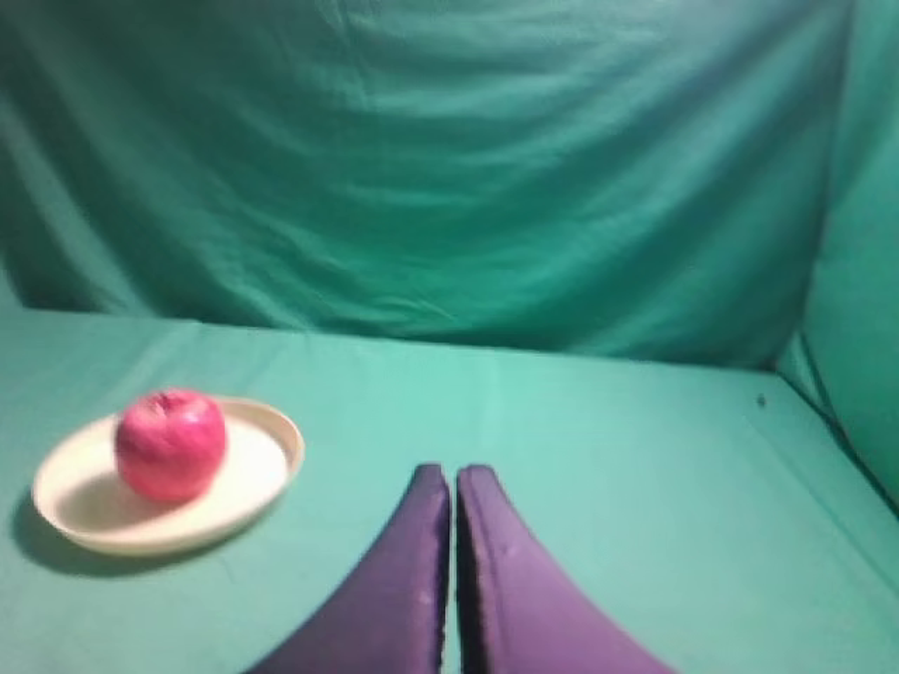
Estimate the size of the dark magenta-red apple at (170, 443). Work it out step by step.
Actual size ≈ 8.1 cm
Edges: (170, 391), (170, 504)
Size in the image = 504 - 391 = 113 px
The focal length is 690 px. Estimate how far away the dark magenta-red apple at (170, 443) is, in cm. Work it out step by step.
Distance from the camera = focal length × actual size / size in the image = 690 × 8.1 / 113 = 49.5 cm
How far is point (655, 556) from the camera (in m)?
0.470
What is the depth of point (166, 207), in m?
0.793
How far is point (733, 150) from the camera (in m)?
0.673
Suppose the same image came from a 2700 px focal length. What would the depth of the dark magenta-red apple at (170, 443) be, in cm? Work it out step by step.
Distance from the camera = focal length × actual size / size in the image = 2700 × 8.1 / 113 = 193.5 cm
